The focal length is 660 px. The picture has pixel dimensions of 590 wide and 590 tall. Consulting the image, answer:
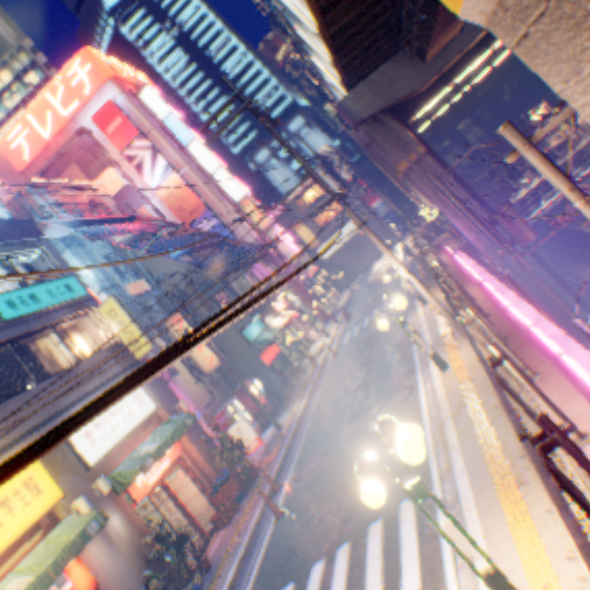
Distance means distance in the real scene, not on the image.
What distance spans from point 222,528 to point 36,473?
7.14m

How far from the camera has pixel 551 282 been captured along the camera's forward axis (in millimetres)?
33110

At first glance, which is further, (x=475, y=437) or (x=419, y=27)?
(x=419, y=27)

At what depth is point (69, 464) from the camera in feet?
57.8

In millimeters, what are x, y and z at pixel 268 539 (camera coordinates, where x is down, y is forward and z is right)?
(6080, 17847, -873)

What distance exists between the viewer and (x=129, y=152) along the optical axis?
56.4 metres

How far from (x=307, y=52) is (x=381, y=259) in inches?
1780

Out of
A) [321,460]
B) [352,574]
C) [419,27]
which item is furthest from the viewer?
[419,27]

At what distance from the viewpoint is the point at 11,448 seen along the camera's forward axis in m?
15.7

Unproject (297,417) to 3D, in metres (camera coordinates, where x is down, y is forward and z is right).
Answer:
(4.84, 28.47, -0.19)

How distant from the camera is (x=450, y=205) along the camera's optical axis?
32762 millimetres

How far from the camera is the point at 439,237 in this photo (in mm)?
44765

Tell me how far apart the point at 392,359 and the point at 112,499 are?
1166 centimetres

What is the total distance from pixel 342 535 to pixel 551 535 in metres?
6.19

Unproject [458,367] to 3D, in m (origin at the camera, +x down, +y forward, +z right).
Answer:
(1.65, 17.70, 3.81)

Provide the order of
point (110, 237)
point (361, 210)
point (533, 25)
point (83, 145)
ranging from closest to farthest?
point (533, 25) → point (110, 237) → point (83, 145) → point (361, 210)

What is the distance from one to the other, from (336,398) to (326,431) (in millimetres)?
3660

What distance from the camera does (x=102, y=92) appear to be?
186ft

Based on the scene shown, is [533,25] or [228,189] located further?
[228,189]

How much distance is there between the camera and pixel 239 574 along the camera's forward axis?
16890 mm

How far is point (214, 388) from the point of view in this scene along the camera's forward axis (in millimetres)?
33191

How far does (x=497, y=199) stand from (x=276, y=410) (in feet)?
56.7

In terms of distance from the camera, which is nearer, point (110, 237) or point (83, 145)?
point (110, 237)
